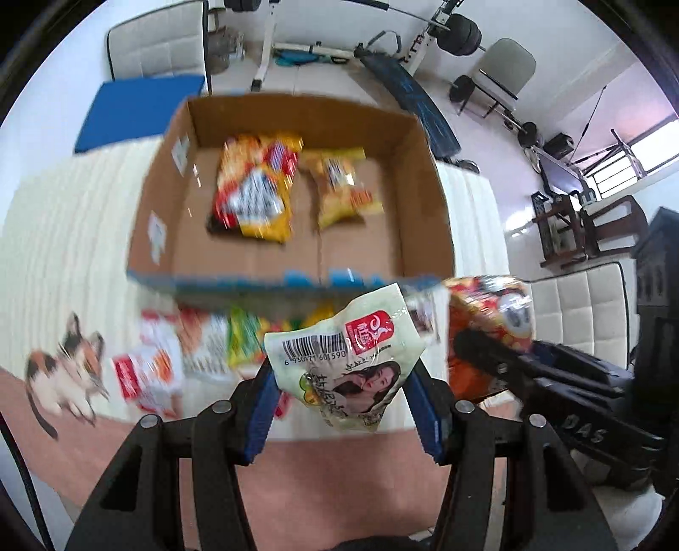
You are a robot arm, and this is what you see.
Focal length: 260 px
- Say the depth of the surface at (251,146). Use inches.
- 12 in.
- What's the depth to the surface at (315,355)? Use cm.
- 9 cm.
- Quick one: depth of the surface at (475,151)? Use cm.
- 155 cm.
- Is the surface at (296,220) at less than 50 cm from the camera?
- Yes.
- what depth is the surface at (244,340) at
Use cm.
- 29 cm.
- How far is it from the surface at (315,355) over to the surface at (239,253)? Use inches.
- 10 in.
